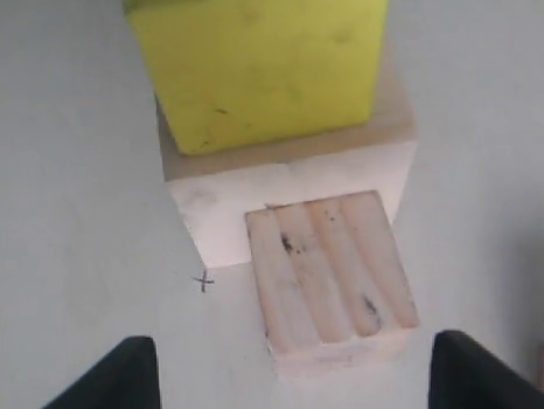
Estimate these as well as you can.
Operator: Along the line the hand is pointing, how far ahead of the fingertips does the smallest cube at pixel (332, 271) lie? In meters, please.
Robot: 0.072 meters
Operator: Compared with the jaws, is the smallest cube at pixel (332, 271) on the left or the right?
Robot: right
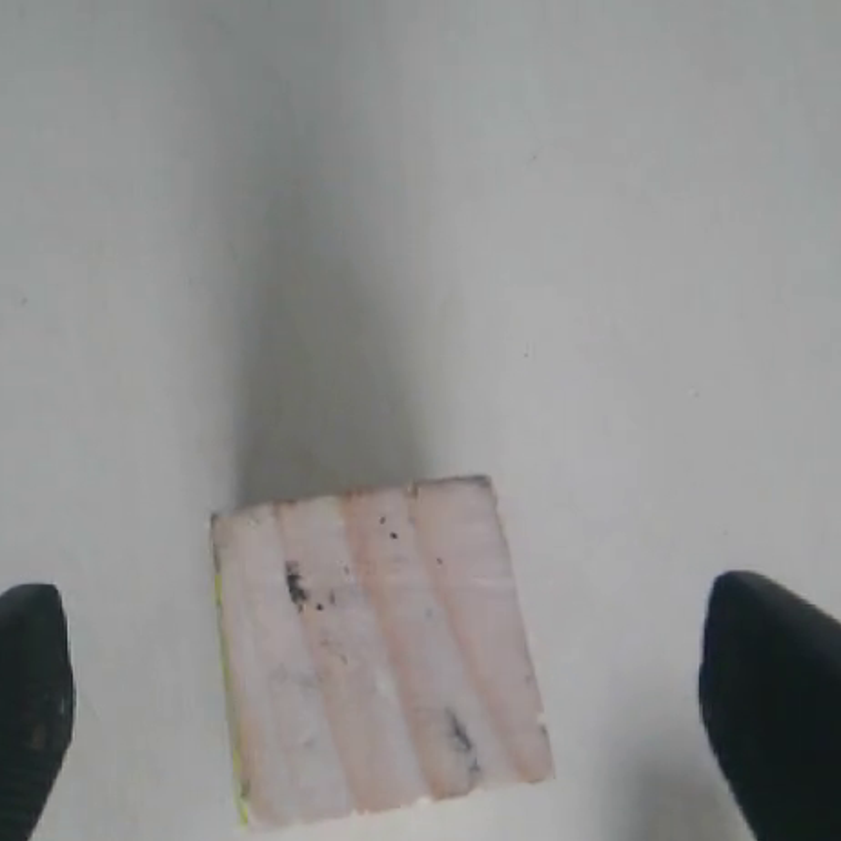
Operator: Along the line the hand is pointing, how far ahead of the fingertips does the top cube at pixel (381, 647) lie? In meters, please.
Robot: 0.021 meters
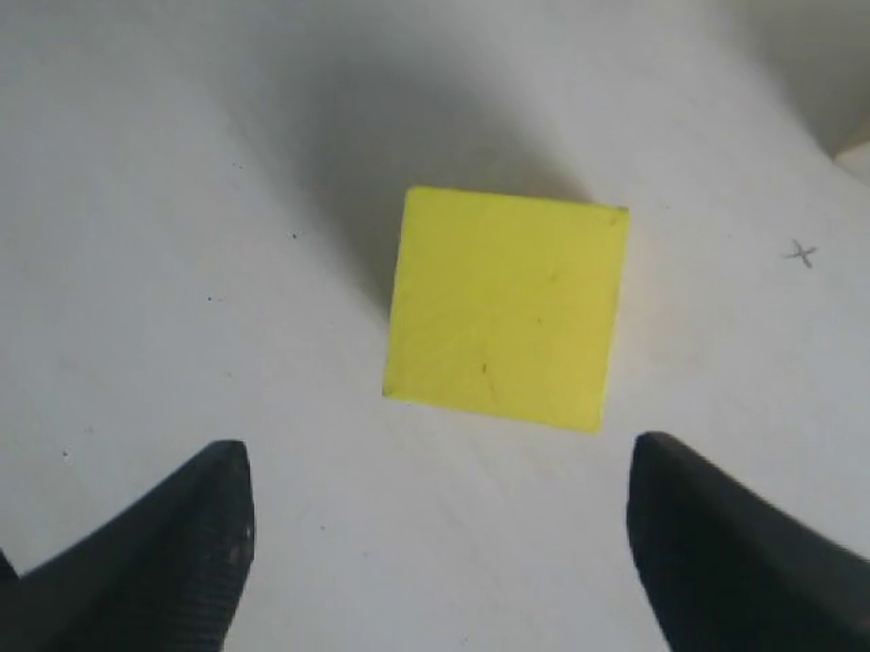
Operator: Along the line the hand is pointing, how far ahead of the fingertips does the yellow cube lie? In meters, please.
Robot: 0.064 meters
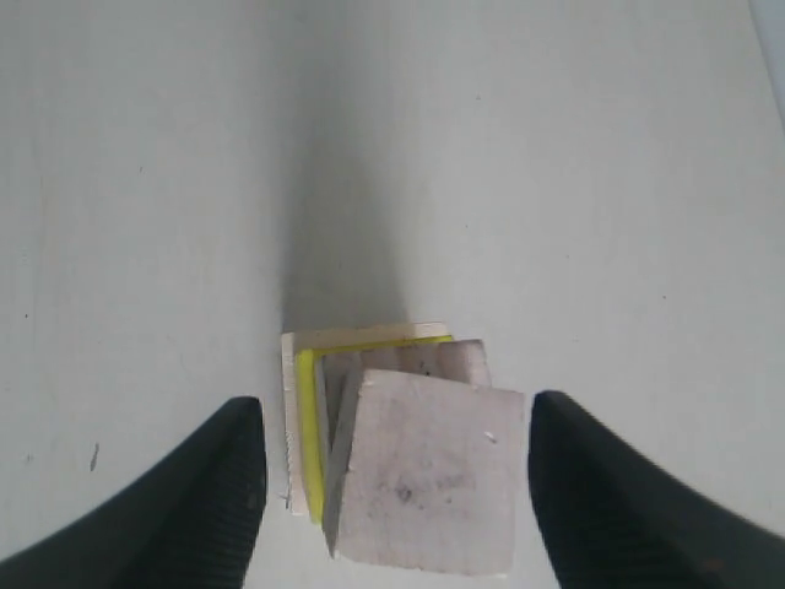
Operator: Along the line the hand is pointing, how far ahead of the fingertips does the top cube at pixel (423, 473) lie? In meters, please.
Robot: 0.010 meters
